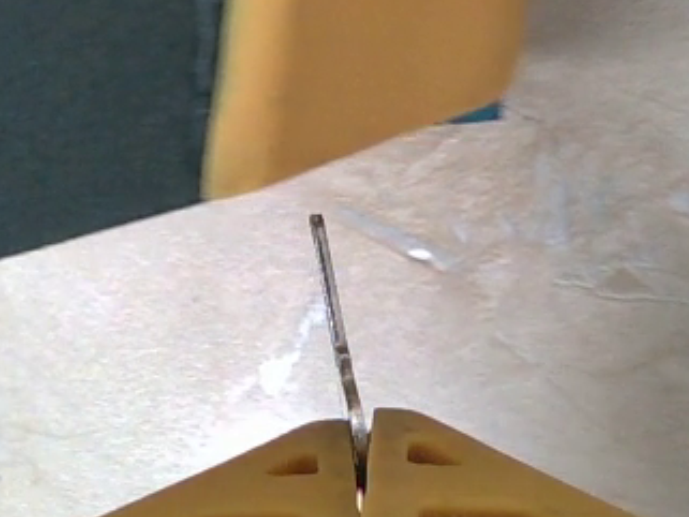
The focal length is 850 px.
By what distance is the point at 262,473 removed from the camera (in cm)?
8.1

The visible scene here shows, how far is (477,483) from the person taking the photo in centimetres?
7.8

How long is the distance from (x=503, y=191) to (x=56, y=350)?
4.08 inches

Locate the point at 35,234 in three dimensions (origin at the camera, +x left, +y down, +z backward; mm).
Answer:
(21, -2, -57)

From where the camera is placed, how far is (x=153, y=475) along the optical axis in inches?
6.54

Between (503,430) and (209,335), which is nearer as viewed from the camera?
(503,430)

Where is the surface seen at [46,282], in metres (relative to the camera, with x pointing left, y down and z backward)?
(0.065, 0.005, -0.188)

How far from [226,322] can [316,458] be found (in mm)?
79

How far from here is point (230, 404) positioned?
0.519 feet

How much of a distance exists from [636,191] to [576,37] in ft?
0.088

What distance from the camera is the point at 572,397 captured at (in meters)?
0.126

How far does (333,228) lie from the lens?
0.150 m

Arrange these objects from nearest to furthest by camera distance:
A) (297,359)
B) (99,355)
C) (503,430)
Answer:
(503,430)
(297,359)
(99,355)

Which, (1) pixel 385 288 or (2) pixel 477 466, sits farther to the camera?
(1) pixel 385 288

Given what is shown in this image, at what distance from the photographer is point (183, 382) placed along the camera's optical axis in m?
0.164

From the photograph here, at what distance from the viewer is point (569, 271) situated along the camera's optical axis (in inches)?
5.04

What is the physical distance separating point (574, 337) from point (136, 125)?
8.7 cm

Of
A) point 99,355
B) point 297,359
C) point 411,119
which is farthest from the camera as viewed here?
point 99,355

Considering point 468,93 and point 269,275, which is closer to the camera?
point 468,93

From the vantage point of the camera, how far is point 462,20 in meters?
0.077

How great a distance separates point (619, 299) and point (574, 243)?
1.1cm

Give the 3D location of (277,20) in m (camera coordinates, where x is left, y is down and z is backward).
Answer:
(0.005, -0.017, -0.058)
